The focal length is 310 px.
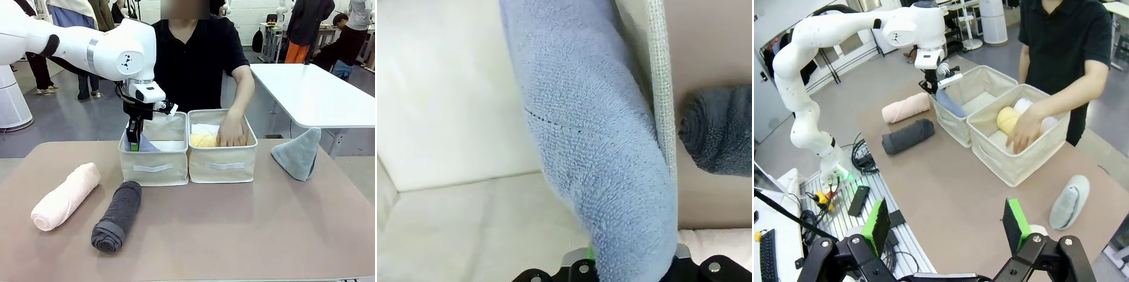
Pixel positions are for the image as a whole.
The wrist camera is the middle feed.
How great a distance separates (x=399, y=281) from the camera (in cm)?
21.4

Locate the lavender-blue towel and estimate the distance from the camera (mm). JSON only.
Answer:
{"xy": [584, 146], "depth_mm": 112}

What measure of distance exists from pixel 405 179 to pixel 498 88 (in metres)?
0.152

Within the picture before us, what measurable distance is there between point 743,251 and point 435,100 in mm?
347

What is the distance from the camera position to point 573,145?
114mm

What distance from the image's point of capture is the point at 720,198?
1.027 ft

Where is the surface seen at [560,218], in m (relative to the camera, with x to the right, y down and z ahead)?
(-0.004, 0.062, 0.246)

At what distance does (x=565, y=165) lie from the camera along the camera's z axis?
0.115 metres

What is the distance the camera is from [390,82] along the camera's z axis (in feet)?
0.848

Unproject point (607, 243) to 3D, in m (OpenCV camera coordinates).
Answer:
(0.014, 0.034, 0.100)

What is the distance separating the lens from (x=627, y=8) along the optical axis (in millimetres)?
126

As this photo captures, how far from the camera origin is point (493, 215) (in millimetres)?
266

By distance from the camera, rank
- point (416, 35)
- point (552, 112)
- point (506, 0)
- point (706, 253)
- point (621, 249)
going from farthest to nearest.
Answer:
point (706, 253)
point (416, 35)
point (506, 0)
point (552, 112)
point (621, 249)

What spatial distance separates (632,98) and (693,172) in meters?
0.213

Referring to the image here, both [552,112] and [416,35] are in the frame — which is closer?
[552,112]

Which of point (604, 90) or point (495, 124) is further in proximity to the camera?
point (495, 124)

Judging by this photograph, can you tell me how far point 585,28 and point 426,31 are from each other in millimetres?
168

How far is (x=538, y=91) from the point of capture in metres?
0.126
